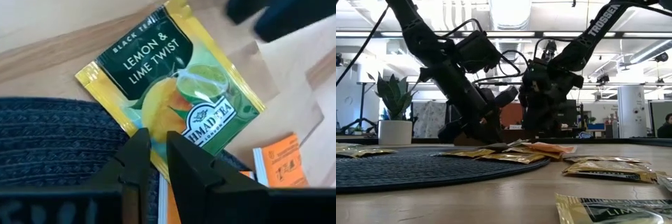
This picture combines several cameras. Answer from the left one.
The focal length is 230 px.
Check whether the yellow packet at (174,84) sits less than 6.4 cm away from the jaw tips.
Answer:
Yes
